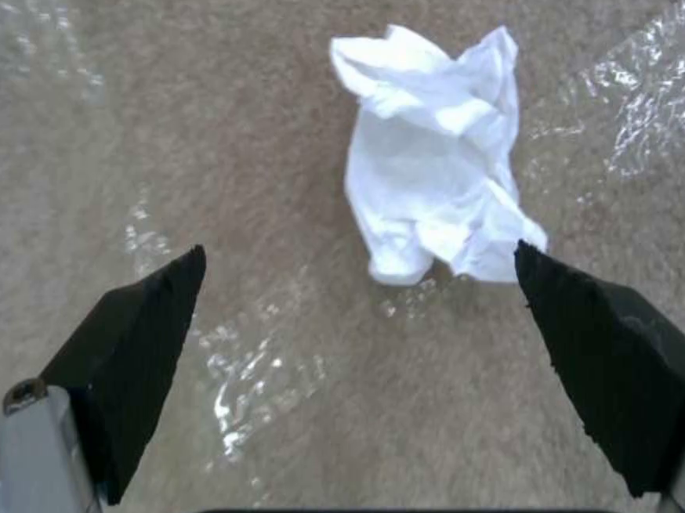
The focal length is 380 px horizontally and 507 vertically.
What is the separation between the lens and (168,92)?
175mm

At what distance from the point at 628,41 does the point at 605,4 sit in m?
0.015

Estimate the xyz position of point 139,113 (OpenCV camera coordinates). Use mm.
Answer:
(-96, -50, 176)

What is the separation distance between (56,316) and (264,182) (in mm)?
114

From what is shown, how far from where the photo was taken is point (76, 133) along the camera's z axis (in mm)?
178

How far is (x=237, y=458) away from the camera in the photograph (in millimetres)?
175

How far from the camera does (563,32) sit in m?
0.164

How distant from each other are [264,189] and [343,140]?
1.55 inches

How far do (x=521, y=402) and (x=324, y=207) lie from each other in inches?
4.22

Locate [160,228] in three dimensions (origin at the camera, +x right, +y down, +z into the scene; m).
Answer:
(-0.085, -0.010, 0.176)

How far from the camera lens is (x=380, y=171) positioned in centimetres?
15.2

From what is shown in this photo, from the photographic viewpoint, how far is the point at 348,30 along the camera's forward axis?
170mm

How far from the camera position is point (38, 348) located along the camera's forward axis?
181mm

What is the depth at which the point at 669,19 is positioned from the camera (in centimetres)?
16.2

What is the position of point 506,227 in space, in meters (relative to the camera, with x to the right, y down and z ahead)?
(0.062, -0.008, 0.146)

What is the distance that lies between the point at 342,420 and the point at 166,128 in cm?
13.0

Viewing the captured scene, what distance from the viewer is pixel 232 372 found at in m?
0.175

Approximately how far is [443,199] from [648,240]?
0.299 feet
